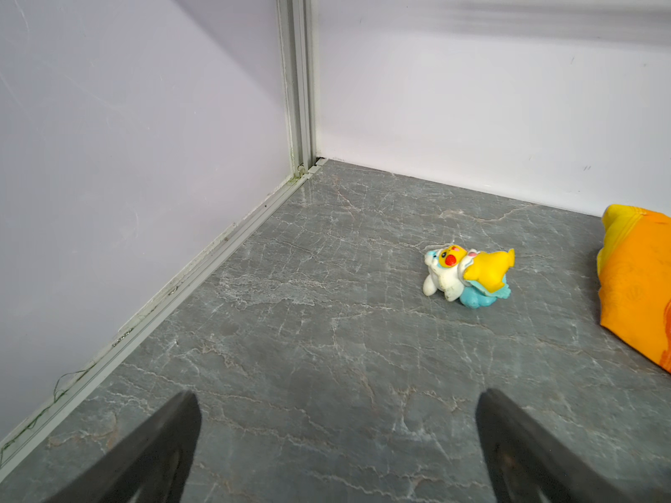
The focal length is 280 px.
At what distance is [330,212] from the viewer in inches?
14.59

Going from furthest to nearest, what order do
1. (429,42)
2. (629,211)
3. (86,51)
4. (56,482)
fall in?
(429,42), (629,211), (86,51), (56,482)

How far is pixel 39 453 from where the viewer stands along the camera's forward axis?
0.182m

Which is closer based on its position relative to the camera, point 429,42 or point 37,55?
point 37,55

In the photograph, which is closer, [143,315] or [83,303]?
[83,303]

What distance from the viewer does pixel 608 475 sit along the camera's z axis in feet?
0.558

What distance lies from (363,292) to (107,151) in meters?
0.246

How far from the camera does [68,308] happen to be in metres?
0.215

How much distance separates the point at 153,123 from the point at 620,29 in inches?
18.79

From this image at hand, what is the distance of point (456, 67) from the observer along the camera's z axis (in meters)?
0.357

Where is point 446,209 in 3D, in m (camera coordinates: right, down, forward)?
(0.147, -0.052, 0.375)

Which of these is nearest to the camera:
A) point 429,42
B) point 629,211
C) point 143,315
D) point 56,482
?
point 56,482

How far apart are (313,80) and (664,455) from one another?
49.4 centimetres

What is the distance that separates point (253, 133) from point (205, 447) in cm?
34.4

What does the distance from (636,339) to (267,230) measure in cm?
35.5

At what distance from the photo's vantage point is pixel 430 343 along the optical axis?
0.233 meters

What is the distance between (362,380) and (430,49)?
1.216 feet

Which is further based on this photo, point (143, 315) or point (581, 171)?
point (581, 171)

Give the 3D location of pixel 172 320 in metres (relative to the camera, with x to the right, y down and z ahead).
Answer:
(-0.147, 0.058, 0.253)

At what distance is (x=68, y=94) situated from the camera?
0.199 meters

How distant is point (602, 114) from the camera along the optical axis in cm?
33.6

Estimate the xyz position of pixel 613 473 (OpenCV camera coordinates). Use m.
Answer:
(0.165, 0.123, 0.170)

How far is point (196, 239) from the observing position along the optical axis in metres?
0.323
